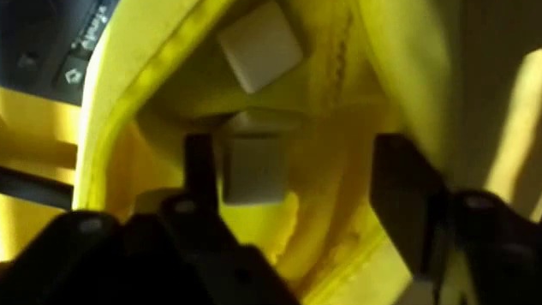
Estimate the distance between the camera and the spot at [273, 279]. Tell me briefly.
Approximately 9.8 centimeters.
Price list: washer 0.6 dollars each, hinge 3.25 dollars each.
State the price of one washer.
0.6 dollars
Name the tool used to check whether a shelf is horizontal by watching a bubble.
A spirit level
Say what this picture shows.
A dark gripper reaches towards an open yellow fabric container with pale blocks inside.
the depth at the spot at [289, 59]? Tell me briefly.
Depth: 16.1 centimeters.
Taking the yellow zippered pouch @ [163, 14] as the reference, how far behind it is the spot at [68, 118] in depth? Answer in a sentence.
The gap is 4.7 centimeters.
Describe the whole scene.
The blurry view looks down into an open yellow fabric container holding pale, block-shaped objects. Dark gripper fingers come in from the lower left and right. A dark object with light markings sits at the upper left.
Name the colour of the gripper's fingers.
Black
